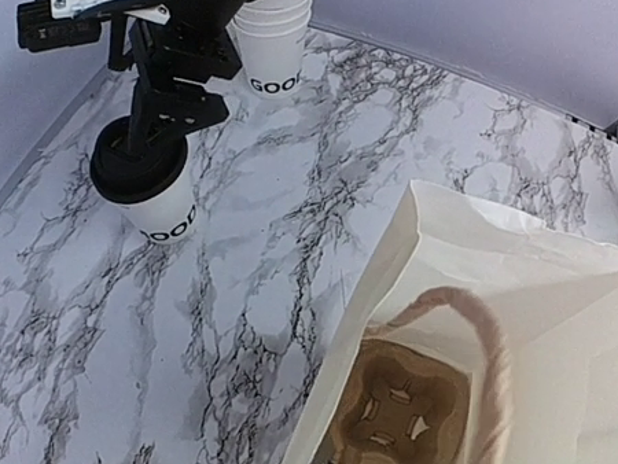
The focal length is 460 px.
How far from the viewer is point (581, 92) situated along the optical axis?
1.905 feet

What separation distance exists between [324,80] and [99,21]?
360 mm

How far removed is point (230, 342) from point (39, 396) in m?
0.206

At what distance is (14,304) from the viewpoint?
0.431 meters

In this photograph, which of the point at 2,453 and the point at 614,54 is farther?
the point at 614,54

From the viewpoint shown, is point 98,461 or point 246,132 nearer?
point 98,461

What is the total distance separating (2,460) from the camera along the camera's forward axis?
1.160 feet

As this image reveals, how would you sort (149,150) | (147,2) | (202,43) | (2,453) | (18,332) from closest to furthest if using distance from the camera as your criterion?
(147,2)
(202,43)
(149,150)
(2,453)
(18,332)

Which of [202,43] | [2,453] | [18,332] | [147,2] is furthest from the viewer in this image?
[18,332]

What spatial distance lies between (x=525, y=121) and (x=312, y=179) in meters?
0.290

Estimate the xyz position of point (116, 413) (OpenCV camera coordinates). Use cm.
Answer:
(-18.1, 16.4, 38.1)

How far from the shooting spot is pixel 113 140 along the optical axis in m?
0.376

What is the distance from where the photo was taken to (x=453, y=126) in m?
0.534

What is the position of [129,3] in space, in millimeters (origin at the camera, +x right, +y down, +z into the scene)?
(-112, -138, 247)

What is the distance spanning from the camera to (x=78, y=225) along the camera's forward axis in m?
0.475

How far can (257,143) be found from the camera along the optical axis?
0.523m

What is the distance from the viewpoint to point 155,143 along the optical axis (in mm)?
331

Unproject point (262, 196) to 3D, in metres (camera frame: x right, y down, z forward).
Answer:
(-0.049, -0.037, 0.487)

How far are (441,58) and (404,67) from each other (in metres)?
0.113

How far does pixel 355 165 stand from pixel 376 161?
2.6 centimetres

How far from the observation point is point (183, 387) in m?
0.394

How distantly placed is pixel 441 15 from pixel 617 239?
38.8 centimetres

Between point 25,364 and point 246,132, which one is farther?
point 246,132
